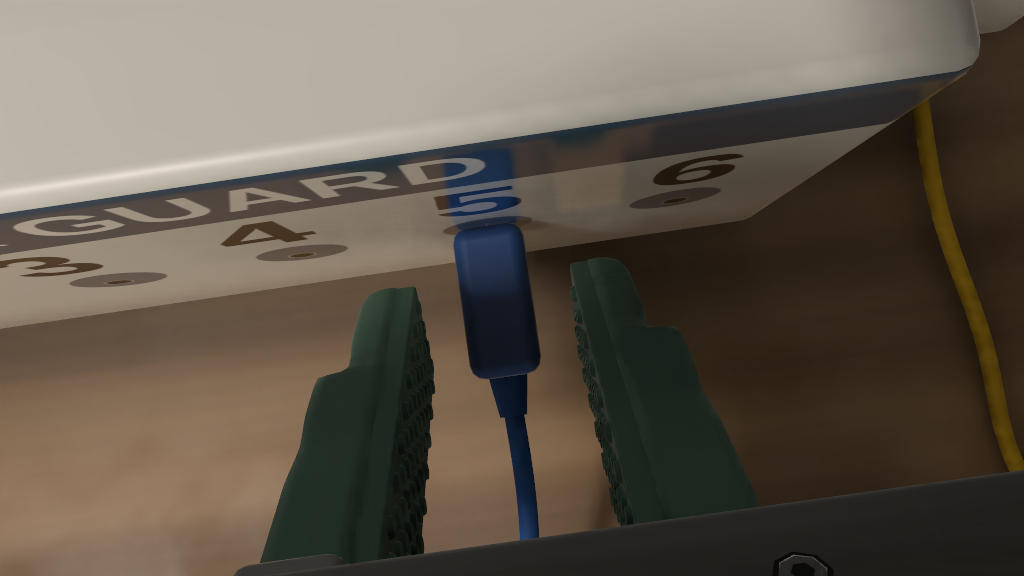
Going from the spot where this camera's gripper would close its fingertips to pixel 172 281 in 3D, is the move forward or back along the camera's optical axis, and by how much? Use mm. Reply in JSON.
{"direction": "forward", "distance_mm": 21}

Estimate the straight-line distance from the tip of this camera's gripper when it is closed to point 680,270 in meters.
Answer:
0.076

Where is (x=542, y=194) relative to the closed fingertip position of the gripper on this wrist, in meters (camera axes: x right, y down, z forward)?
(0.008, -0.022, -0.018)

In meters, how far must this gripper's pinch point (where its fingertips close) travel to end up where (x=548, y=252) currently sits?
0.064

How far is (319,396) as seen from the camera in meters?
0.127

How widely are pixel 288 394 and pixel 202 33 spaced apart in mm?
133

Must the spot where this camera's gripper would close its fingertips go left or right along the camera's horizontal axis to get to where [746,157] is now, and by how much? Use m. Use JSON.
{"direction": "right", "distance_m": 0.041}

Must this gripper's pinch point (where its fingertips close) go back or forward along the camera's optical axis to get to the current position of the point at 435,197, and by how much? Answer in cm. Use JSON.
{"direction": "back", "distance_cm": 2.9}

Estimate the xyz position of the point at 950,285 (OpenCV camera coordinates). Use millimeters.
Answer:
(115, -1, 220)

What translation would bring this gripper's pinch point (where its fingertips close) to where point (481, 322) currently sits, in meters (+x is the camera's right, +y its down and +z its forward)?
(-0.004, 0.001, -0.001)

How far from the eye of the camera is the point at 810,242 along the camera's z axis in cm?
22.2

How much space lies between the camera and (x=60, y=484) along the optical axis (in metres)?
0.224

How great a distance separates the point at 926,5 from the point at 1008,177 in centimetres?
14.2

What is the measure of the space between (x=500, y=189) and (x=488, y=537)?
0.116 m

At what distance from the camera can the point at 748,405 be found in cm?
22.0

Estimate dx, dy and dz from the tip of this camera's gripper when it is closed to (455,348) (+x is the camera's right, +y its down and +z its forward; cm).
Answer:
(-1.3, 1.0, 6.0)

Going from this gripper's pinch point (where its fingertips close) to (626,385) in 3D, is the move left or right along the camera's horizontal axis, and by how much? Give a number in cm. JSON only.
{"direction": "right", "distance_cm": 1.8}

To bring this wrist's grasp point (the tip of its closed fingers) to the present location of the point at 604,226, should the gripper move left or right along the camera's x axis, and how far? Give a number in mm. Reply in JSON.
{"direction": "right", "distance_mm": 24}

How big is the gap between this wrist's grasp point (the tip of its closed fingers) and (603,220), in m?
0.037

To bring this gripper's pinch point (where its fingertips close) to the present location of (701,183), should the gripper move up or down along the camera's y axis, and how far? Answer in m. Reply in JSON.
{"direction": "up", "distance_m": 0.025}
